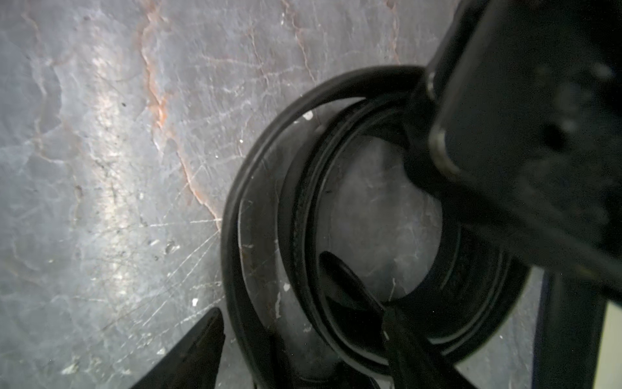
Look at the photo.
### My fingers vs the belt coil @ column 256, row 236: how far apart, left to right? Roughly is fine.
The arm's lateral step to align the jaws with the belt coil @ column 256, row 236 is 29 mm to the left.

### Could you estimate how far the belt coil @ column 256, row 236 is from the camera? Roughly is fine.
The camera sees the belt coil @ column 256, row 236 at a depth of 125 mm.

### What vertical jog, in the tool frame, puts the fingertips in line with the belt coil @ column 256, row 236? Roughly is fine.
To line the gripper up with the belt coil @ column 256, row 236 in its own frame, it must move 12 mm up.

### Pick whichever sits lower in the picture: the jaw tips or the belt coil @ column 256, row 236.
The jaw tips are lower in the picture.

